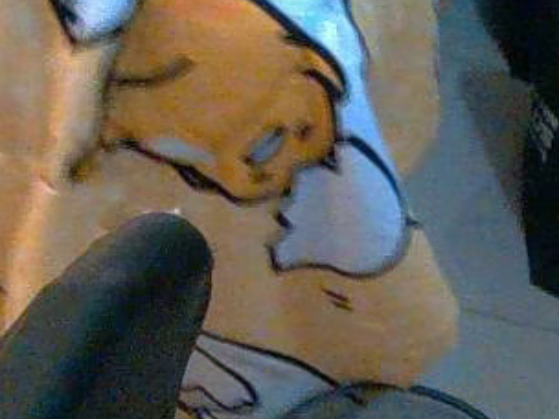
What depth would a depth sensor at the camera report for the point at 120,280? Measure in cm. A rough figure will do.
8 cm
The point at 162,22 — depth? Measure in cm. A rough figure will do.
37 cm
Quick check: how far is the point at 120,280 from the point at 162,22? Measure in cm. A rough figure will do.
30 cm
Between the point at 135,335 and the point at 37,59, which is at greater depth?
the point at 37,59
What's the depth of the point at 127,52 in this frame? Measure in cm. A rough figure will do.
38 cm
